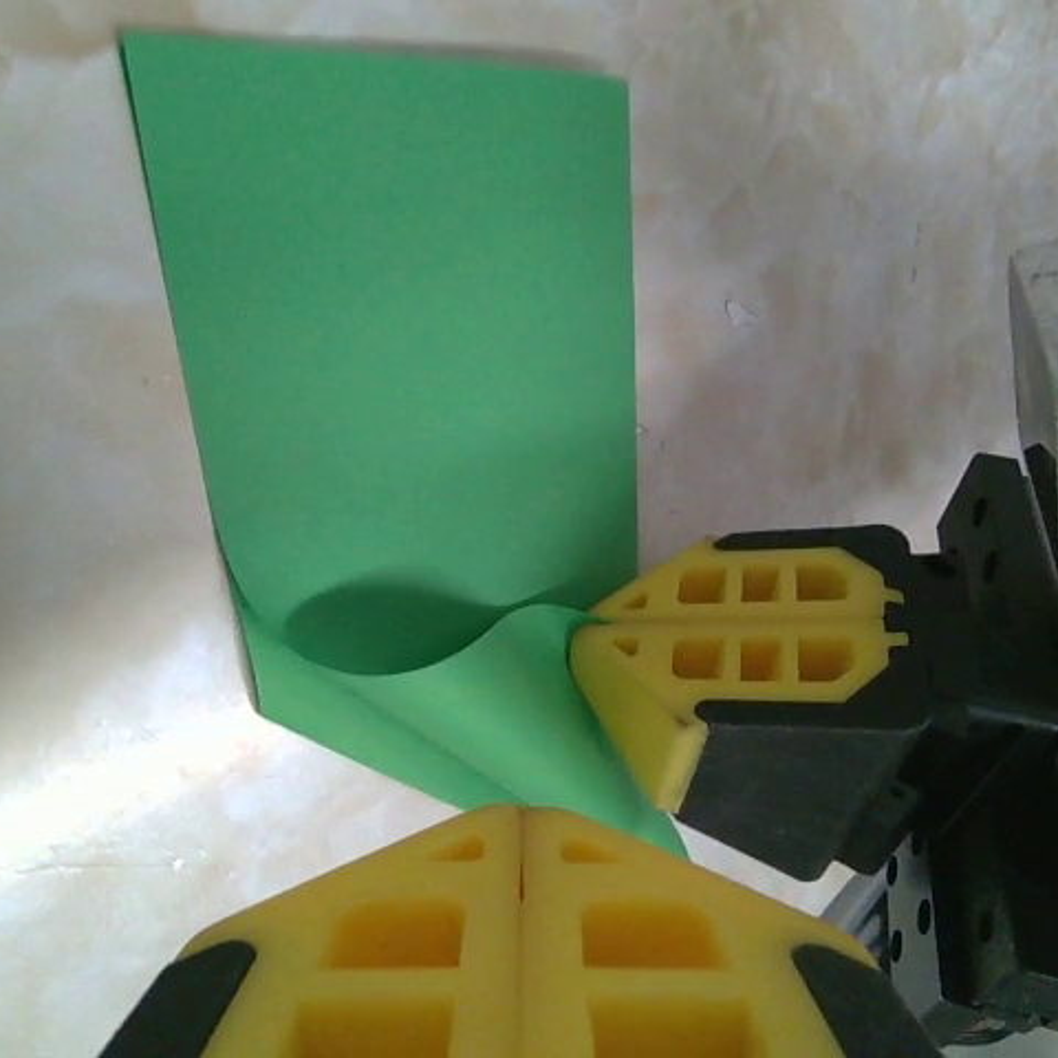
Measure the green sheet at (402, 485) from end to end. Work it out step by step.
True size ~ 12.8 cm
Edge pixels: (373, 54), (423, 786)
Size in pixels = sqrt((423 - 373)**2 + (786 - 54)**2) = 734 px
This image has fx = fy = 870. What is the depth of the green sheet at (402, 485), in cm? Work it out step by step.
Distance = focal length * true size / size in pixels = 870 * 12.8 / 734 = 15.2 cm
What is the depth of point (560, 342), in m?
0.178
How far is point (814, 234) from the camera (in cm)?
24.6
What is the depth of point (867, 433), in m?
0.287
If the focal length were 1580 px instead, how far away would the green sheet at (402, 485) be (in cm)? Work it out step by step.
Distance = focal length * true size / size in pixels = 1580 * 12.8 / 734 = 27.6 cm
